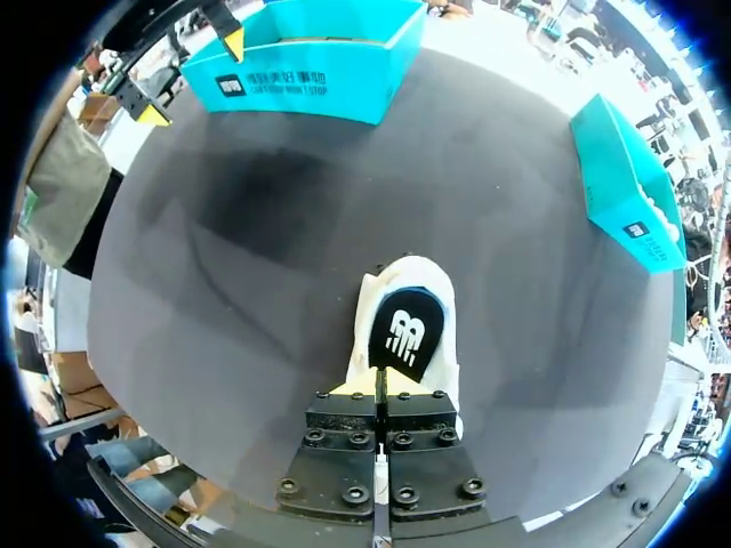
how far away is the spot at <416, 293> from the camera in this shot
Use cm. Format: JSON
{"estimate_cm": 17.9}

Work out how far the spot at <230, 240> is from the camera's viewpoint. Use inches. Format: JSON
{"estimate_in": 10.8}

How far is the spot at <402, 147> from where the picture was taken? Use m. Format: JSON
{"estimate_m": 0.306}

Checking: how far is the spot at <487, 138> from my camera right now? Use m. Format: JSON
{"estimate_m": 0.321}

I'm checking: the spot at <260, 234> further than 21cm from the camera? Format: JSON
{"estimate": true}

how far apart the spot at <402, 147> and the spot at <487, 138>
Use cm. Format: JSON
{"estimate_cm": 15.3}

